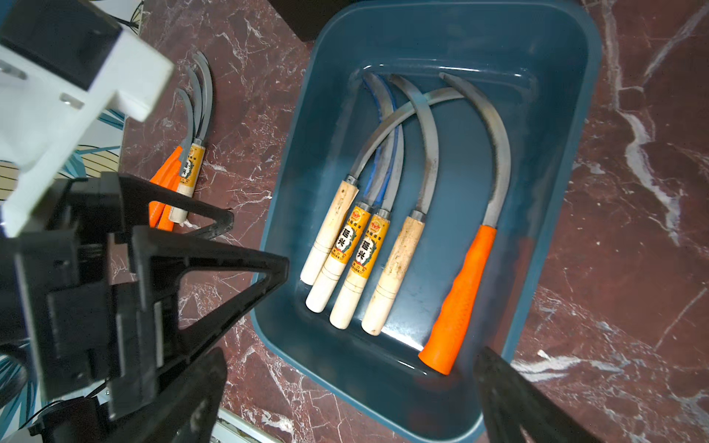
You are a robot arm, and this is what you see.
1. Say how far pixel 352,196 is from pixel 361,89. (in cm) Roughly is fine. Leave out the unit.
13
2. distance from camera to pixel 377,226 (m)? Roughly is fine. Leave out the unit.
0.28
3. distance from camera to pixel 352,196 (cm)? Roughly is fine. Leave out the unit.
30
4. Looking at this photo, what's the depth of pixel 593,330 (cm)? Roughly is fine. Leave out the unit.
23
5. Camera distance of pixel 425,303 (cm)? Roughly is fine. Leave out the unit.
27
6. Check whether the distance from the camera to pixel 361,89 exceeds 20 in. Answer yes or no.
no
